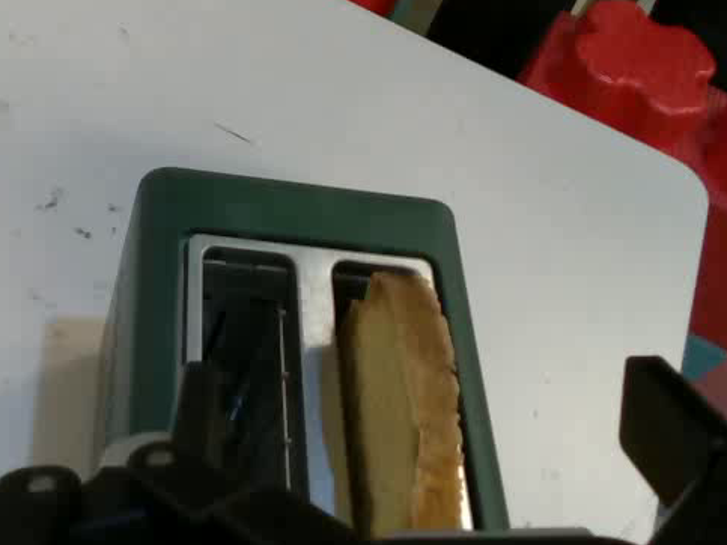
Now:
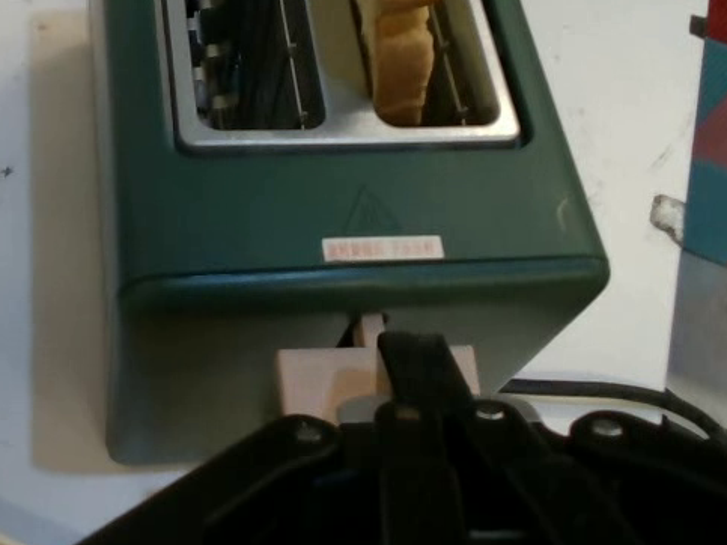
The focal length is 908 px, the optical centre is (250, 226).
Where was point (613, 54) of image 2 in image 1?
[585, 415]
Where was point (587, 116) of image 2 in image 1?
[557, 479]
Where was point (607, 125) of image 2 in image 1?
[574, 491]
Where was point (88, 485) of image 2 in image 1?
out of view
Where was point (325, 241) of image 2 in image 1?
out of view
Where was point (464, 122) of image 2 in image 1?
out of view
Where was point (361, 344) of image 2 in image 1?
out of view
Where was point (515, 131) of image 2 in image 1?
out of view
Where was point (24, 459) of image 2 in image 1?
out of view
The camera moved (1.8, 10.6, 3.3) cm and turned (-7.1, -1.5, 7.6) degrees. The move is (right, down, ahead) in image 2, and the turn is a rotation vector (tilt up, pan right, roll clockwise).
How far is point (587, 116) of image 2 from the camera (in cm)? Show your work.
Same point in image 1: (557, 479)
Lens distortion: small
Corrected for the turn = (557, 479) rotated by (7.1, 1.5, -7.6) degrees = (599, 320)
Disparity in y = 320 - 116 = 204 px
Pixels from centre = 320 - 226 = 94 px
Depth = (focal length · move down - pixels from centre · move ahead) / disparity = (908 · 10.6 - 94 · 3.3) / 204 = (9624.8 - 310.2) / 204 = 9314.6 / 204 = 45.7 cm
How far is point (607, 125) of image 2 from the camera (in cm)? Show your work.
Same point in image 1: (574, 491)
Lens distortion: small
Corrected for the turn = (574, 491) rotated by (7.1, 1.5, -7.6) degrees = (617, 329)
Disparity in y = 329 - 125 = 204 px
Pixels from centre = 329 - 226 = 103 px
Depth = (focal length · move down - pixels from centre · move ahead) / disparity = (908 · 10.6 - 103 · 3.3) / 204 = (9624.8 - 339.9) / 204 = 9284.9 / 204 = 45.5 cm
